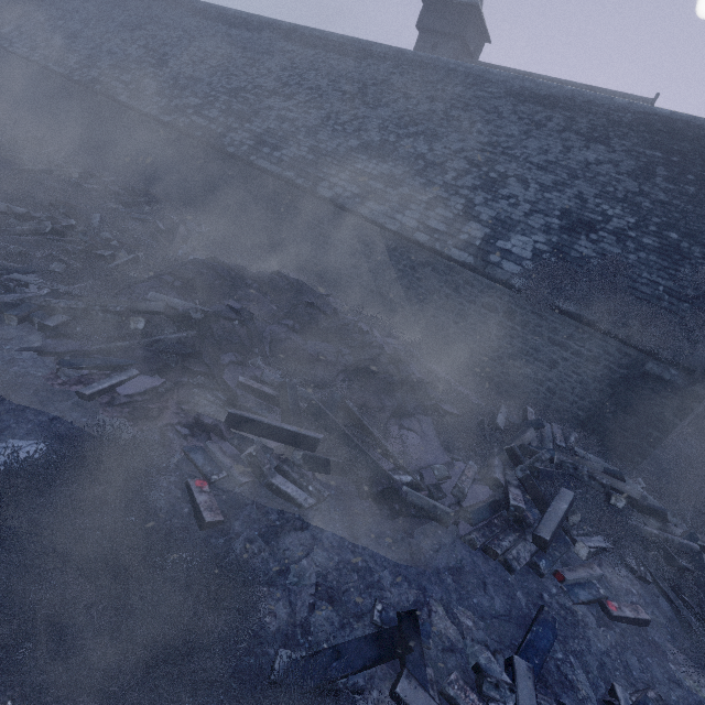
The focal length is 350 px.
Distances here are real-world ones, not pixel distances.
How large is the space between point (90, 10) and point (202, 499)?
32572mm

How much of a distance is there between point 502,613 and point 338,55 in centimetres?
2090

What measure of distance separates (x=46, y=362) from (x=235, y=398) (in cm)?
275

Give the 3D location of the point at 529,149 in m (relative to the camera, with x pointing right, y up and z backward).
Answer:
(5.76, 6.63, -11.49)

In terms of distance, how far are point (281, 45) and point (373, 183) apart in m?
12.1

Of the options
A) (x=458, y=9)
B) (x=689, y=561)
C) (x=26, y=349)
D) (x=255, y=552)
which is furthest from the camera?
(x=458, y=9)

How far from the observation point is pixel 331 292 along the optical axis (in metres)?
12.2

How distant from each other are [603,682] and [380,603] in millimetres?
2807

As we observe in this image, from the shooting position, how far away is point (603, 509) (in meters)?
6.48

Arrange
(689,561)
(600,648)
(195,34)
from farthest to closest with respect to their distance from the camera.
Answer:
(195,34)
(689,561)
(600,648)

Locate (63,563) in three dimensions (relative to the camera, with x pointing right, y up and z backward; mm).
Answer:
(-2451, -1788, -2988)

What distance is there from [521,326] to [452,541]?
6.38m

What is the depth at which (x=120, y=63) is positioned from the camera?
1800 cm

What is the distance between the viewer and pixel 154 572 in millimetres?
3027

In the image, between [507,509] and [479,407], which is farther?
[479,407]

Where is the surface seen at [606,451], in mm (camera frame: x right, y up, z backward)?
(6241, -2423, -8664)

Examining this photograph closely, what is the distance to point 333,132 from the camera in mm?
13156

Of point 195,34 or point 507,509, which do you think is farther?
point 195,34

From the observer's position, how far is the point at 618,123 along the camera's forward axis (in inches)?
458

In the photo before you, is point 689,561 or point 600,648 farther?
point 689,561

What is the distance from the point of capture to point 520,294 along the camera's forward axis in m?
8.84

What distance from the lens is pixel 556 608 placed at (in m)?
4.67

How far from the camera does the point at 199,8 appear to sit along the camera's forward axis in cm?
2064
